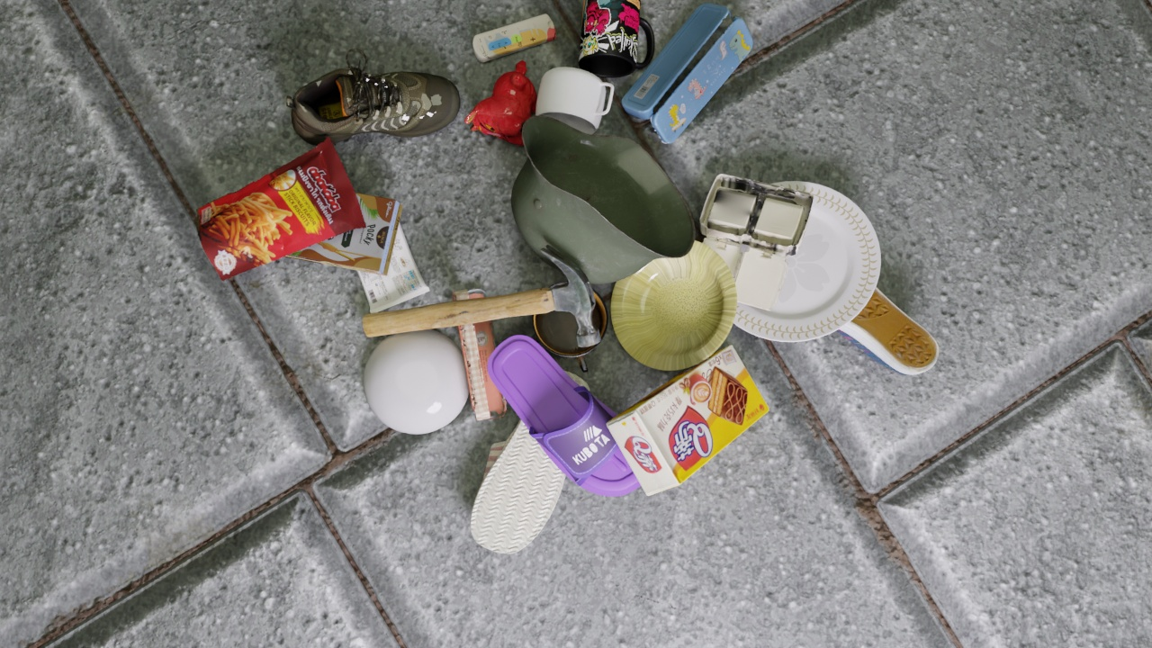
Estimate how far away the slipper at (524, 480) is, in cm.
114.2
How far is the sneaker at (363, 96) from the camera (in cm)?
112.1
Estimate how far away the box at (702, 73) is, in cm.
121.5
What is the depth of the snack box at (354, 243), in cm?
114.0
